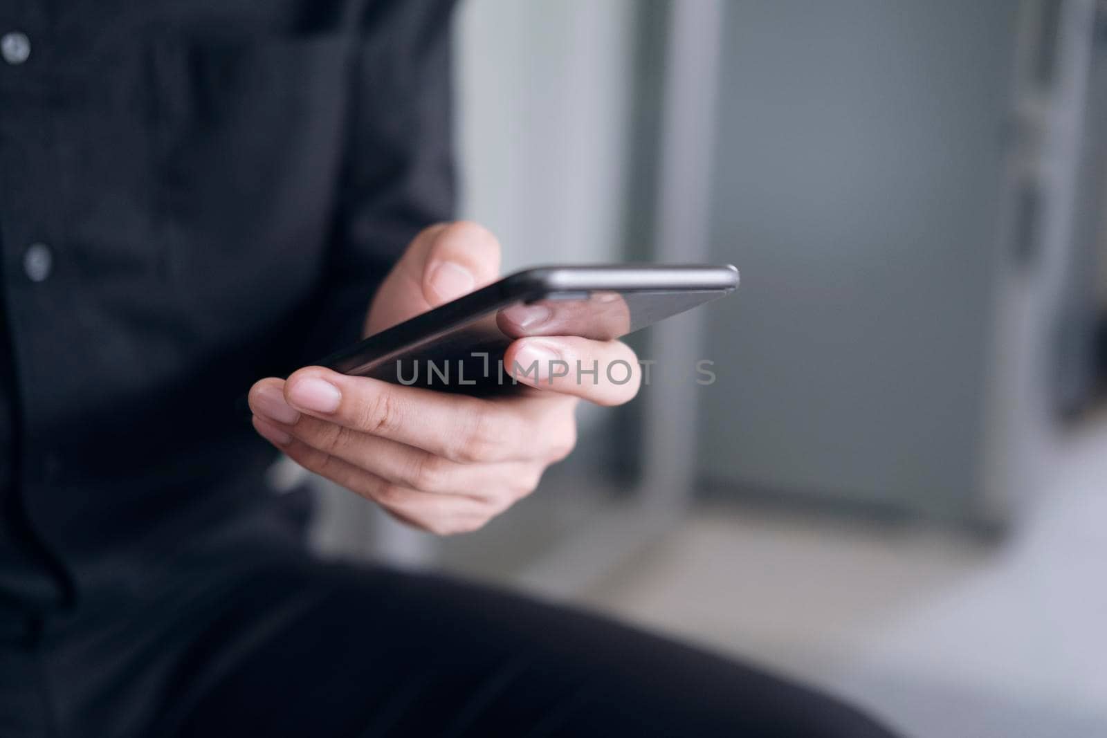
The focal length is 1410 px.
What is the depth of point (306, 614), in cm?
56.7
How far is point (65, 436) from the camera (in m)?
0.536
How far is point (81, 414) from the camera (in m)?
0.542
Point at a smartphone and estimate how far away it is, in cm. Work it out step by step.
Pixel: (527, 311)
Endpoints: (318, 364), (733, 268)
Apparent size = sqrt((733 - 318)**2 + (364 - 268)**2) = 426 px
Real size ~ 12.3 cm
Depth = focal length * real size / apparent size = 1410 * 12.3 / 426 = 40.7 cm
